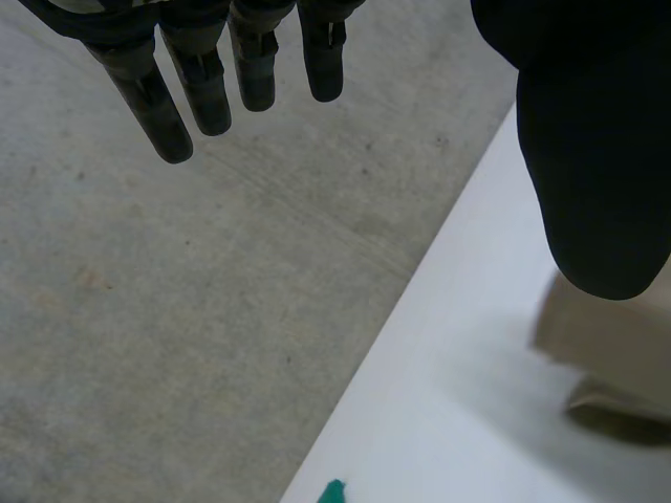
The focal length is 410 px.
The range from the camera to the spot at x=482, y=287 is 43 cm.
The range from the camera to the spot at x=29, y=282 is 56 cm.
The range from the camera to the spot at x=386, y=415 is 46 cm.
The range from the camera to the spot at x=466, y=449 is 32 cm.
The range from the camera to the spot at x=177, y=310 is 59 cm.
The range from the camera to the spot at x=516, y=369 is 32 cm.
